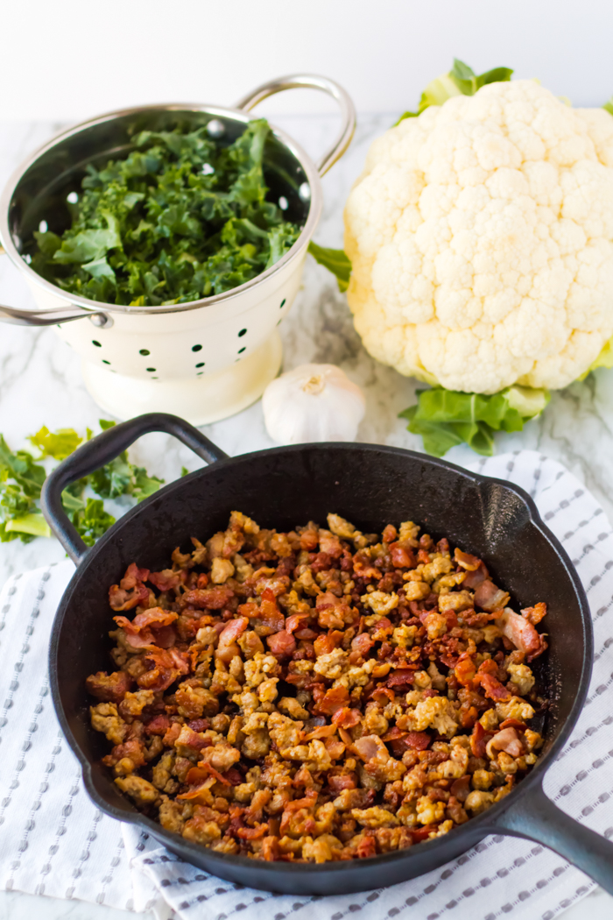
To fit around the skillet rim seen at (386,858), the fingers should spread 9.4 inches.
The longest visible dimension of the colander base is 4.6 inches.
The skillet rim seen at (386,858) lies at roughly 20.9 inches from the camera.
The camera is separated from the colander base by 30.2 inches.
